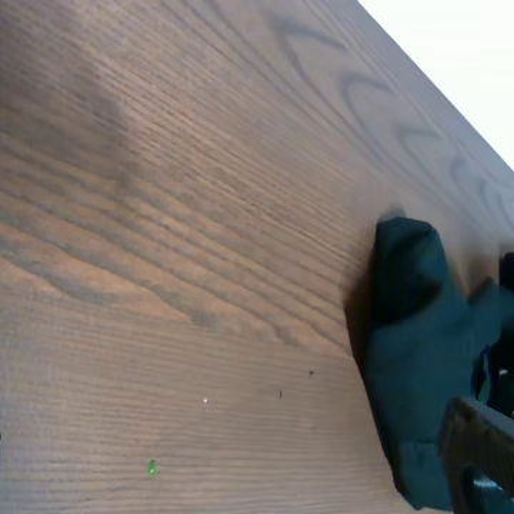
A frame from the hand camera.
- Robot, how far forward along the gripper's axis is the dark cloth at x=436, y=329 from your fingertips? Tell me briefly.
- 0.261 metres in the pointing direction.
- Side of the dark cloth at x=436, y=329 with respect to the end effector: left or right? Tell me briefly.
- Easy: right.
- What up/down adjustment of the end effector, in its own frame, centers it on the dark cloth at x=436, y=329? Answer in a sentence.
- You'd move 0.159 metres down.
